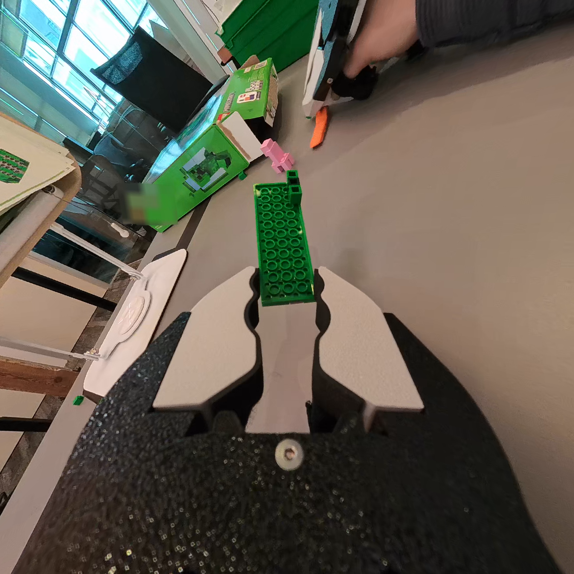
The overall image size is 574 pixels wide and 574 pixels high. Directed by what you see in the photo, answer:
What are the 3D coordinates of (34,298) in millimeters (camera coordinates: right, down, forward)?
(-2868, 134, 2735)

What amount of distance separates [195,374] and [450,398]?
0.071 m

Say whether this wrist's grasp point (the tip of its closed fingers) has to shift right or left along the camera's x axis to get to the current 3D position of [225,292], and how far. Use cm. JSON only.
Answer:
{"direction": "left", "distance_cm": 2.7}

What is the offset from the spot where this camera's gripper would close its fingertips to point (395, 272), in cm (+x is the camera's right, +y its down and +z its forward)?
(7.0, -0.1, 1.2)

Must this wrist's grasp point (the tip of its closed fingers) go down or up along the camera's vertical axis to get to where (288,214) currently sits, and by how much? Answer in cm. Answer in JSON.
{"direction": "up", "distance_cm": 4.0}

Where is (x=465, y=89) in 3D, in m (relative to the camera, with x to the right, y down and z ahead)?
(0.143, -0.158, 0.192)

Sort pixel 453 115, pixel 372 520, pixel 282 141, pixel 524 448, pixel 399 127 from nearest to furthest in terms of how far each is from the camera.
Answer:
pixel 372 520
pixel 524 448
pixel 453 115
pixel 399 127
pixel 282 141

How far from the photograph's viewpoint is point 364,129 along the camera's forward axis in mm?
250

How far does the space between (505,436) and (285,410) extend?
10.9 centimetres

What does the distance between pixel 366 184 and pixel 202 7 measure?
470.2cm

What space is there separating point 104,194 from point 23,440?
2.742 m

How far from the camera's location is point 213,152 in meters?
0.371

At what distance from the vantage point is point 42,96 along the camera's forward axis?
14.691 ft

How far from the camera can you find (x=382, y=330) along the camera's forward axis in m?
0.086

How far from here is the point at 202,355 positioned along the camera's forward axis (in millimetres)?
76

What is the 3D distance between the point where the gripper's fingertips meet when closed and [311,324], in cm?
5.1

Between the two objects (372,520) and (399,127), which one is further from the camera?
(399,127)

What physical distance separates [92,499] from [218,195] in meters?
0.432

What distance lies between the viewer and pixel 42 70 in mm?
4323

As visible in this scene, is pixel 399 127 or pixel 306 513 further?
pixel 399 127

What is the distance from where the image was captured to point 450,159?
17.0cm

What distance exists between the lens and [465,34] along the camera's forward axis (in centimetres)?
18.6

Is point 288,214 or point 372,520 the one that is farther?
point 288,214

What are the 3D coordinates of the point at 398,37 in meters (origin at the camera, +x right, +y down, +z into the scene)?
(0.096, -0.213, 0.206)

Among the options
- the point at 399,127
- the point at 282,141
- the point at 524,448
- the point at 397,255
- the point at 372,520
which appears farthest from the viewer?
the point at 282,141

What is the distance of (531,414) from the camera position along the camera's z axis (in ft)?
0.307

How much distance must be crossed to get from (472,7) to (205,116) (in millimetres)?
359
